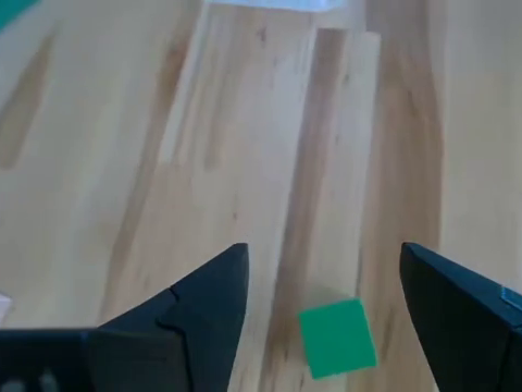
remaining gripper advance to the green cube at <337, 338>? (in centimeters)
3.2 cm
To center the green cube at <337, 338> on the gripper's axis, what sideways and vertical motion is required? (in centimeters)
right by 0.9 cm, then down by 6.1 cm
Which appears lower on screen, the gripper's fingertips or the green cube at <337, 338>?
the green cube at <337, 338>
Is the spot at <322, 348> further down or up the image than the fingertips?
down
